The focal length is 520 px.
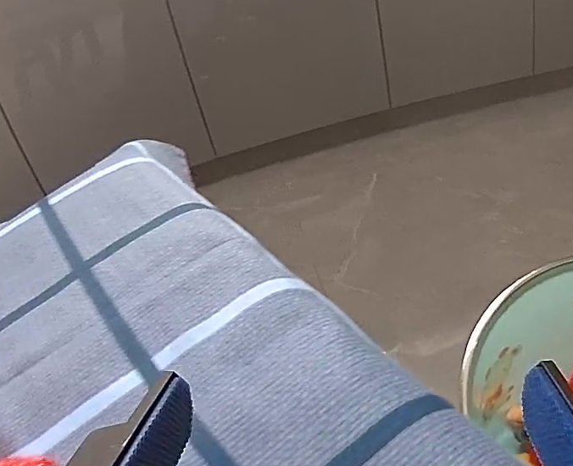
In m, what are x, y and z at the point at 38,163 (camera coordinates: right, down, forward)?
(-0.578, -0.158, 1.111)

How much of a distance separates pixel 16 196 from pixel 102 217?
94.7cm

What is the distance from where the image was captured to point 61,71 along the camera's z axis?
3.271 ft

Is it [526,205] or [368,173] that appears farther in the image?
[368,173]

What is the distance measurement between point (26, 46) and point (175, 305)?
925 mm

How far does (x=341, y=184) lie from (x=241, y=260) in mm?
886

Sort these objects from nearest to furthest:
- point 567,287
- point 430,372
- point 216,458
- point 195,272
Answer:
point 216,458 < point 195,272 < point 567,287 < point 430,372

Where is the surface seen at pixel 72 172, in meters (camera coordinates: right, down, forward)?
(-0.501, -0.140, 1.145)

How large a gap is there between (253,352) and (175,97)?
3.098ft

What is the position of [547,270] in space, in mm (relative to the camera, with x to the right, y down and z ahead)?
(186, 27, 341)

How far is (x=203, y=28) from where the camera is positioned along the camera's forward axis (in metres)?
1.01

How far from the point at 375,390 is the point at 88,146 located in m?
1.06

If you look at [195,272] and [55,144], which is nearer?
[195,272]

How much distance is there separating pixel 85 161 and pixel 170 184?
84.9 centimetres

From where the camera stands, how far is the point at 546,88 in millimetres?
1249

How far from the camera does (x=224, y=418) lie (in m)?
0.22

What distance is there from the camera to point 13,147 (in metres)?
1.07

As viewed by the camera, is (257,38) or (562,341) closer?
(562,341)

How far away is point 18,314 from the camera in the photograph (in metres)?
0.30

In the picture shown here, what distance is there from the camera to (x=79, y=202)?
38.4 centimetres

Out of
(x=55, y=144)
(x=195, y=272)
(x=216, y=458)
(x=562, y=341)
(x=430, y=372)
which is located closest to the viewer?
(x=216, y=458)

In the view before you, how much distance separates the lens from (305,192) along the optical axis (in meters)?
1.17

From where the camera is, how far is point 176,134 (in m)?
1.15
